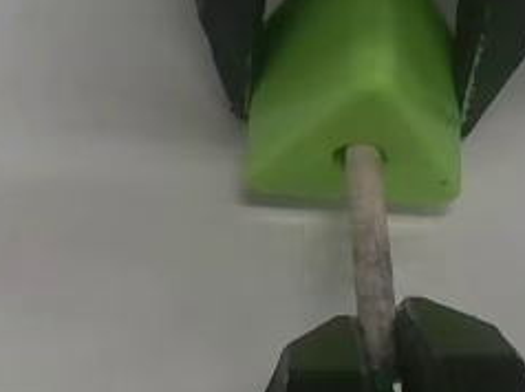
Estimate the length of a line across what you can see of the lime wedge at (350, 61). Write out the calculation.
Real size ~ 2.7 cm
Edge pixels: (263, 58), (450, 66)
Size in the image = sqrt((450 - 263)**2 + (66 - 58)**2) = 187 px
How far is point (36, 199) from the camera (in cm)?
13.0
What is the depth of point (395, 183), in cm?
12.3
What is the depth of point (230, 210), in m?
0.130
